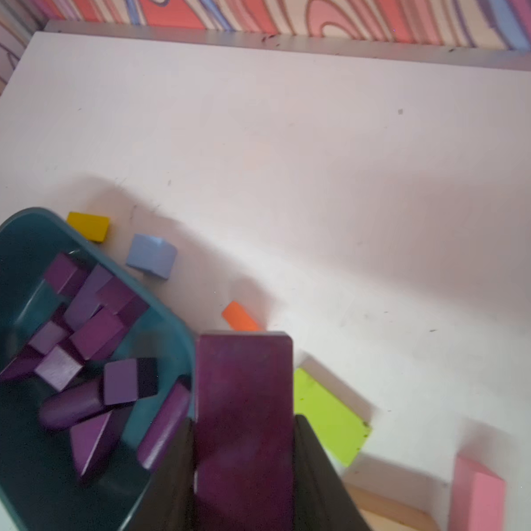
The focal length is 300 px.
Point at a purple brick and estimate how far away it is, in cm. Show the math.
Location: (243, 371)
Edges: (194, 431), (292, 431)
Span in pixels = 292 − 194 = 98 px
True span ≈ 2.8 cm
Depth = focal length × true span ÷ span in pixels = 300 × 2.8 ÷ 98 = 8.6 cm
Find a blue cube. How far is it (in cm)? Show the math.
Location: (151, 257)
Edges: (130, 247), (173, 262)
Span in pixels = √((173 − 130)² + (262 − 247)²) = 46 px
True span ≈ 4.0 cm
Depth = focal length × true span ÷ span in pixels = 300 × 4.0 ÷ 46 = 26.1 cm
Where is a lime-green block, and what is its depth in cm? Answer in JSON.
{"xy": [340, 428], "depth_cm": 20.4}
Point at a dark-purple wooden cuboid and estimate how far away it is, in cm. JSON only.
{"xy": [130, 377], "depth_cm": 23.8}
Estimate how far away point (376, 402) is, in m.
0.215
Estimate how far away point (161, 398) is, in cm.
25.7
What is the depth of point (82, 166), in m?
0.356
